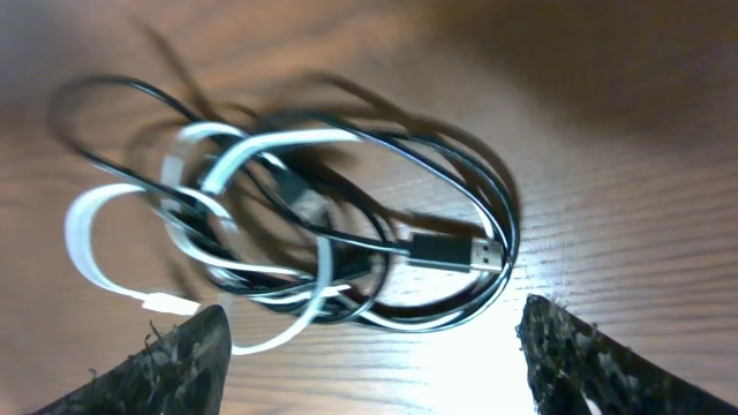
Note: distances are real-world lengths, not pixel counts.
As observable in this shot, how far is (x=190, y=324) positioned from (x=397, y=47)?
13.2 cm

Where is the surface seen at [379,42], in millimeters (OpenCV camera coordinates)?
(6, -71, 161)

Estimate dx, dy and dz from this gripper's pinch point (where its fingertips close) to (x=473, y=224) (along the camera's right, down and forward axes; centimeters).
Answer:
(4.8, -2.7, 7.2)

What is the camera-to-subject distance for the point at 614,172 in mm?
141

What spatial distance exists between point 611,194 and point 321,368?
0.176 m

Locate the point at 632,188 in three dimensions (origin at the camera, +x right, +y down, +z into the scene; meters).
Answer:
(0.101, -0.007, 0.140)

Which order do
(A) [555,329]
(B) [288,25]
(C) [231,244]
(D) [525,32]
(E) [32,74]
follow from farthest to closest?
1. (E) [32,74]
2. (C) [231,244]
3. (B) [288,25]
4. (D) [525,32]
5. (A) [555,329]

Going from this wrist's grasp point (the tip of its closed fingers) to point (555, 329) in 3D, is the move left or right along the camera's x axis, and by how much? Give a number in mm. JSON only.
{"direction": "right", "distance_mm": 43}

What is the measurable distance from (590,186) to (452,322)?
0.087 meters

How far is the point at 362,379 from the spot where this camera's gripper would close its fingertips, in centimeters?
13.4

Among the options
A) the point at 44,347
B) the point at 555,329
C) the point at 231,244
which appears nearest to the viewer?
the point at 555,329

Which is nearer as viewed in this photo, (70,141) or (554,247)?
(554,247)

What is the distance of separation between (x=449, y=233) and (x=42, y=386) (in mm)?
434

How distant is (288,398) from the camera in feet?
0.782

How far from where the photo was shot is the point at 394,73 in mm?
162

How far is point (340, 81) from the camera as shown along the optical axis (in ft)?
0.565

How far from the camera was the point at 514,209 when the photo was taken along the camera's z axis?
0.158 metres

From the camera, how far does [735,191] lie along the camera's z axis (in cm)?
12.9

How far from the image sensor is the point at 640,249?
144 mm

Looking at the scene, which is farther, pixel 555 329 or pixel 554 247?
pixel 554 247

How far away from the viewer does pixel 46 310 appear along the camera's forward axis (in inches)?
12.70

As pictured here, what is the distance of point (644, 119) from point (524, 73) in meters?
0.045

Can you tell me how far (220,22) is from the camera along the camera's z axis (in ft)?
0.615

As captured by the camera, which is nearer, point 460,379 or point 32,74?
point 460,379

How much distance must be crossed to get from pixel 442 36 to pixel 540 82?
4.3 cm

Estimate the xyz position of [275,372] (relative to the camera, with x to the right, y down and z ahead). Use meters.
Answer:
(-0.058, 0.107, 0.238)

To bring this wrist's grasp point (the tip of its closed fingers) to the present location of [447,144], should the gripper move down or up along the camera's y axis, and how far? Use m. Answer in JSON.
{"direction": "up", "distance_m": 0.061}
